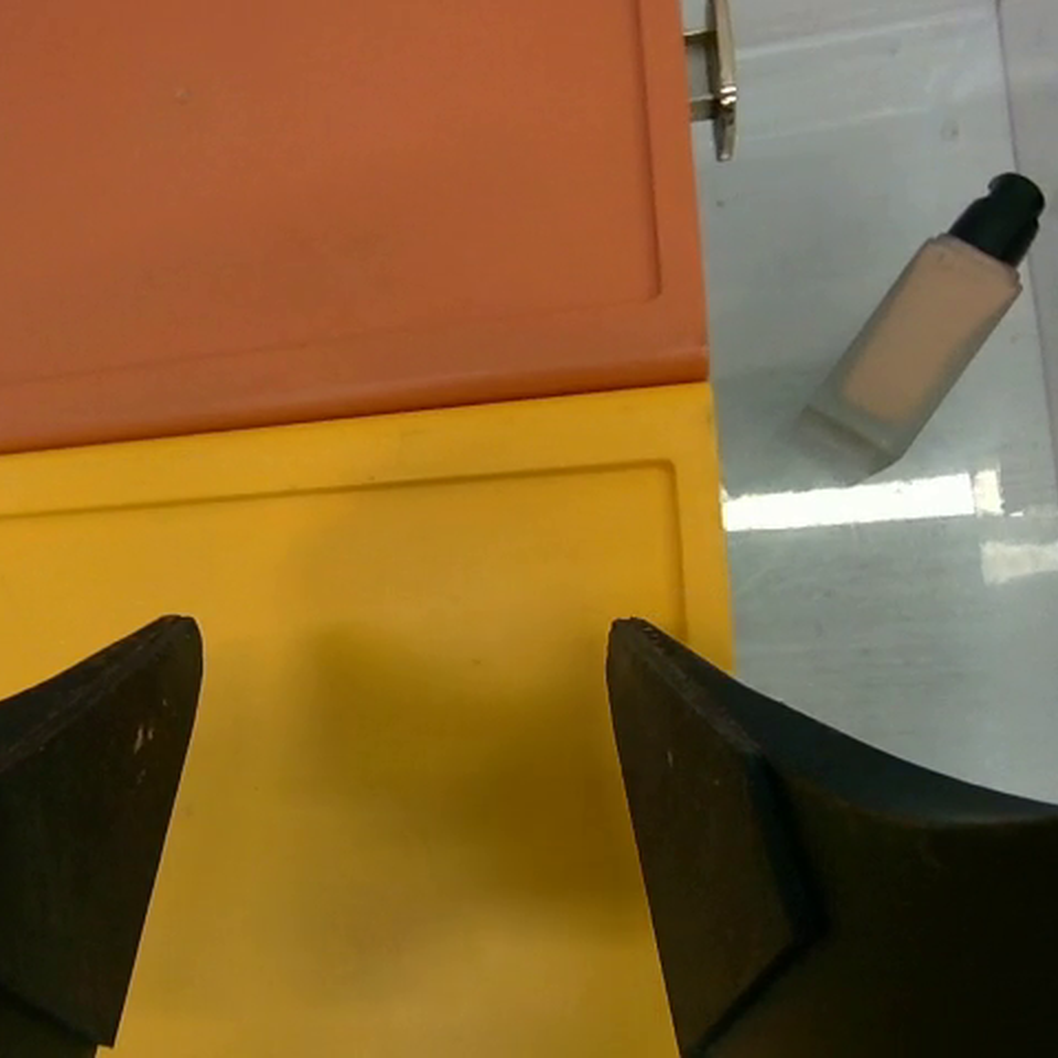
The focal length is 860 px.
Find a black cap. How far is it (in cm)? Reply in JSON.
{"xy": [997, 221], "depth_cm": 26.6}
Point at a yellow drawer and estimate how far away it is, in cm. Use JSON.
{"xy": [400, 876], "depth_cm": 17.3}
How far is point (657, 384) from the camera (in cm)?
16.8
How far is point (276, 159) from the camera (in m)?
0.193
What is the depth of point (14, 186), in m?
0.211
